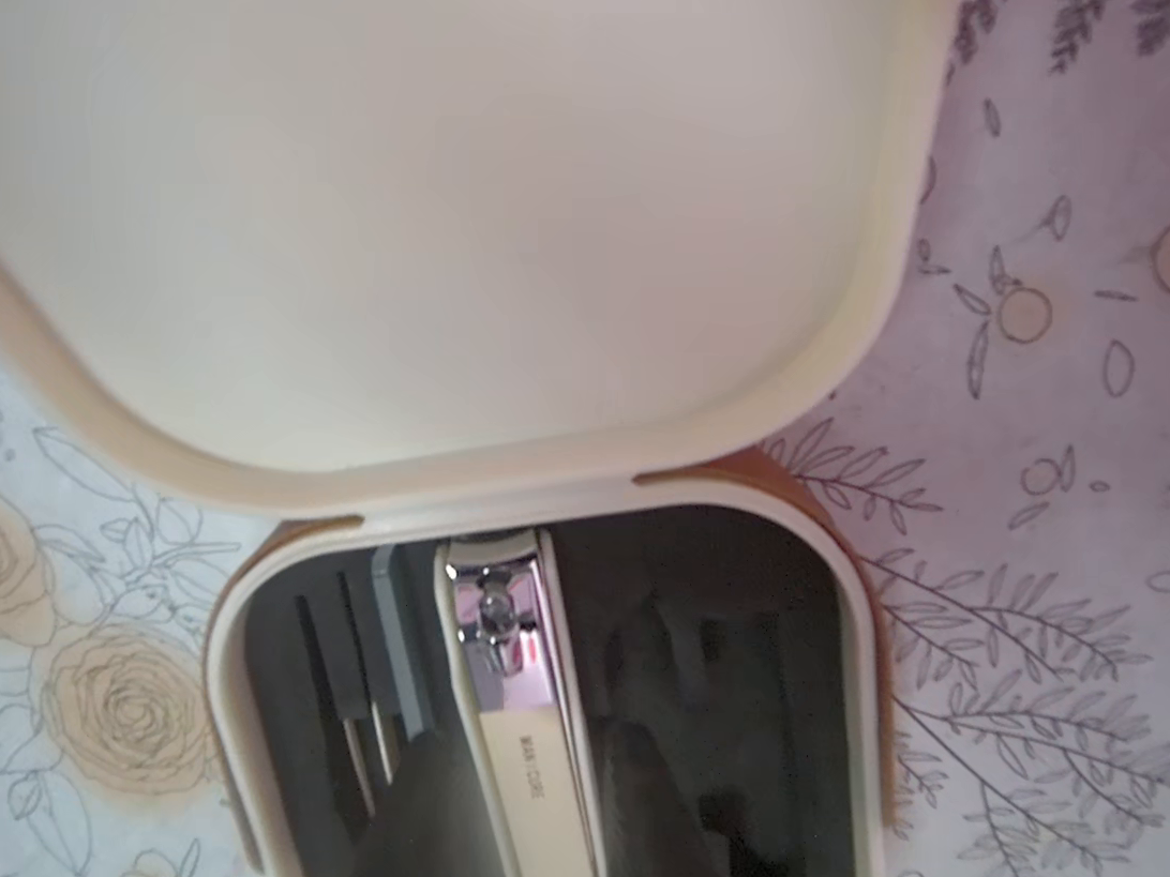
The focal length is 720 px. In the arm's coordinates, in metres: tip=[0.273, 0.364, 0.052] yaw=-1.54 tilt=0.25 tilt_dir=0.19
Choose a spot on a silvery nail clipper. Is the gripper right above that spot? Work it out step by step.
Silvery nail clipper: at (518, 716)
Spot straight below the gripper: (536, 671)
Offset right in the picture ≈ -0.003 m
Offset up in the picture ≈ -0.009 m
Picture right, in the arm's axes = (cos(yaw), sin(yaw)) = (cos(-1.54), sin(-1.54)) = (0.031, -1.000)
Picture up, in the arm's axes = (-sin(yaw), cos(yaw)) = (1.000, 0.031)
Move = offset right × picture right + offset up × picture up = -0.003 × (0.031, -1.000) + (-0.009) × (1.000, 0.031) = (-0.009, 0.003) m
Target = tip + move = (0.273, 0.364) + (-0.009, 0.003) = (0.264, 0.367) m
Distance to move = √((-0.009)² + 0.003²) = 0.009 m
Lined up (within 0.02 m)? 0.009 < 0.02, so yes
